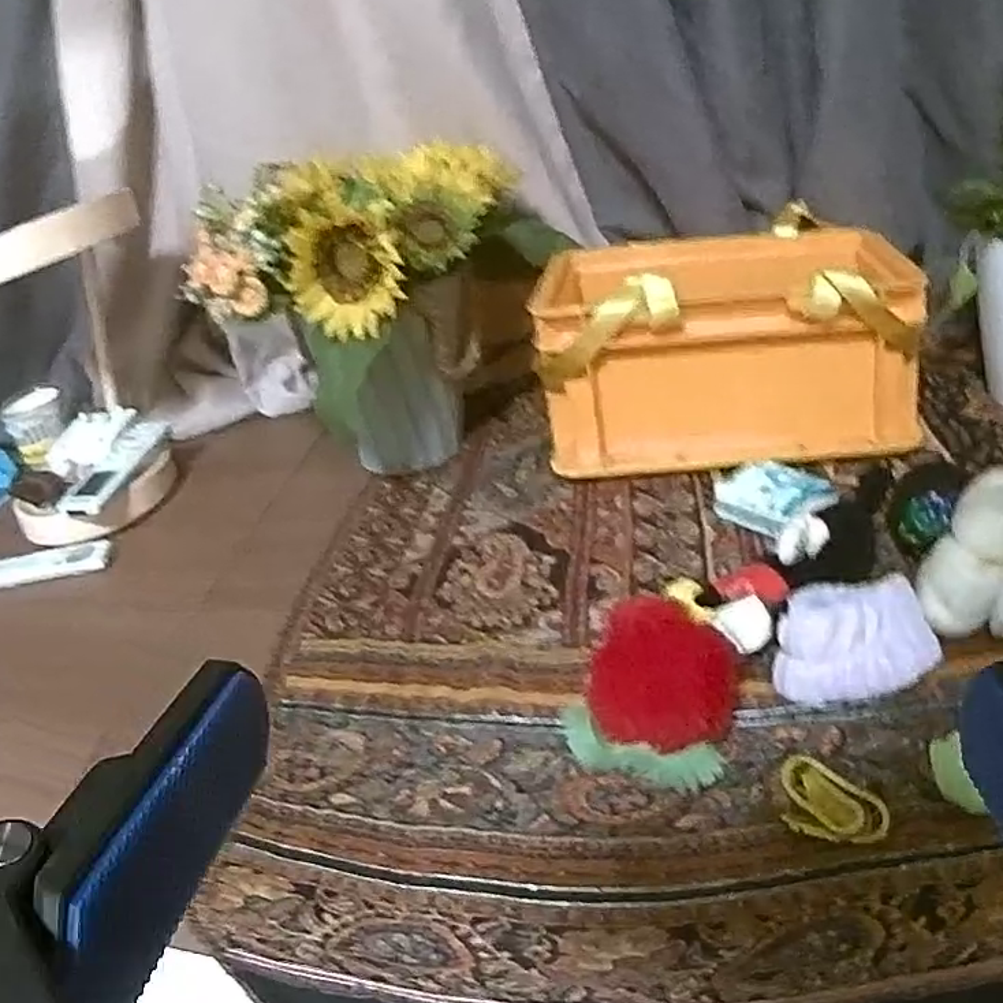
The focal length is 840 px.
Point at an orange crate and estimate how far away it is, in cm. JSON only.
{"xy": [679, 353], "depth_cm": 61.0}
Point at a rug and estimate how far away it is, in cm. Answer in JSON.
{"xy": [452, 908], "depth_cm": 31.7}
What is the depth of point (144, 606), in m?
0.556
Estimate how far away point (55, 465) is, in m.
0.699
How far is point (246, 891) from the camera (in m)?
0.324
